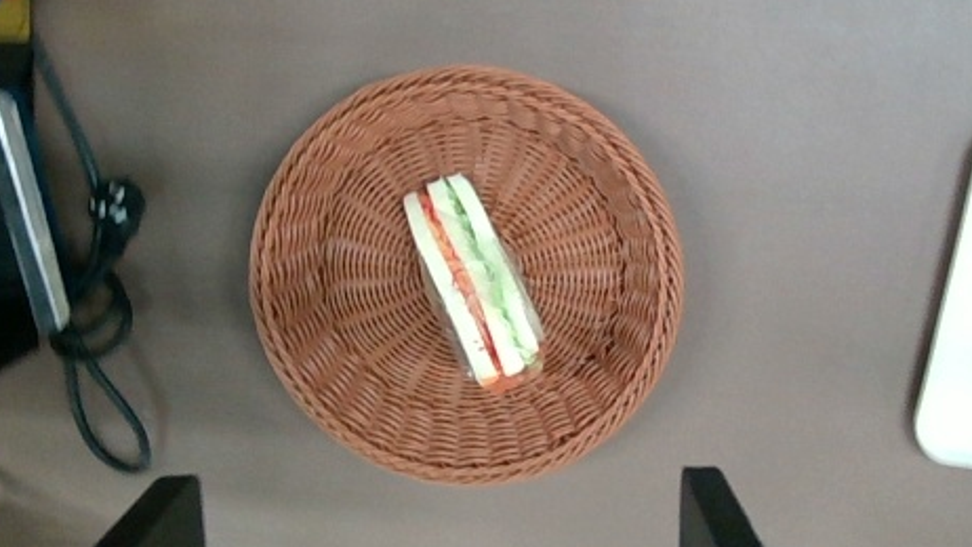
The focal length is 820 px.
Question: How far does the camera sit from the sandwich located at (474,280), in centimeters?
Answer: ~51.3 cm

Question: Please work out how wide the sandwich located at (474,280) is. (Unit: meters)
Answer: ~0.051 m

